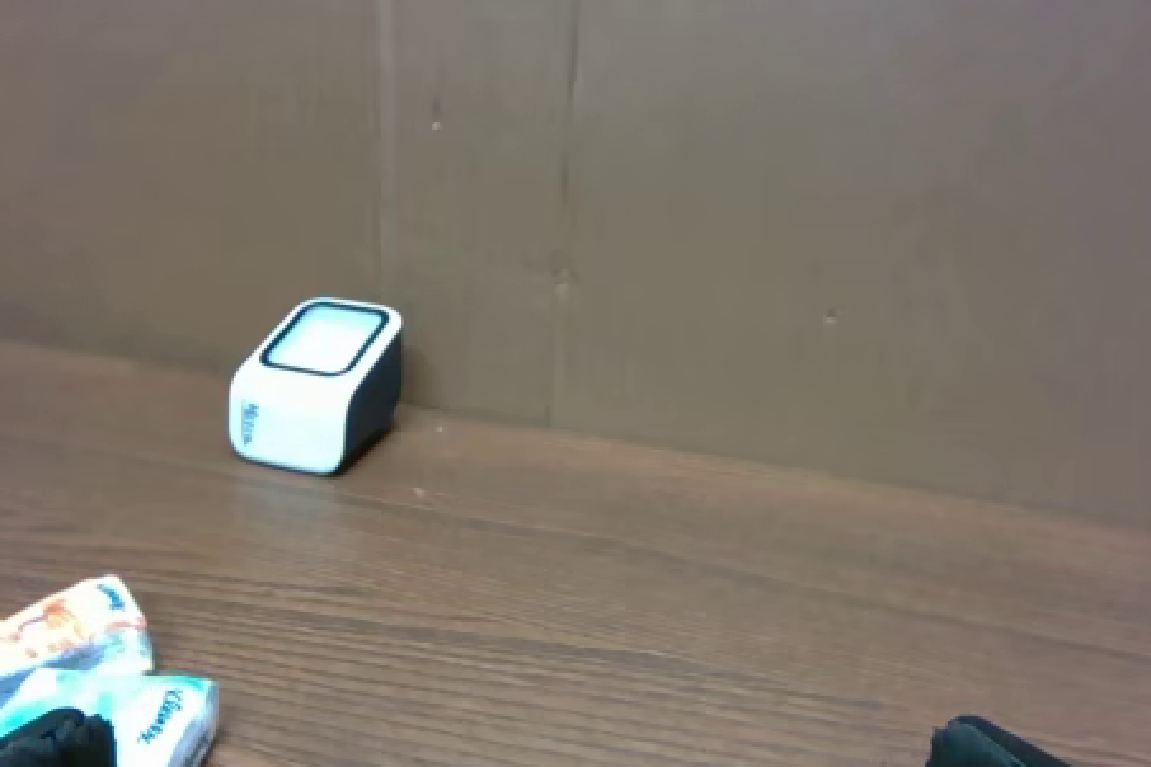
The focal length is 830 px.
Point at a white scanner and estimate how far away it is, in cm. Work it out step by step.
Pixel: (316, 384)
Endpoints: (236, 373), (400, 396)
Size in pixels = √((400 − 236)² + (396 − 373)²) = 166 px
Physical size ≈ 11.4 cm
Depth = focal length × physical size ÷ size in pixels = 830 × 11.4 ÷ 166 = 57.0 cm
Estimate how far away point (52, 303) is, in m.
0.78
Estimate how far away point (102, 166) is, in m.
0.70
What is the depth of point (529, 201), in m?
0.59
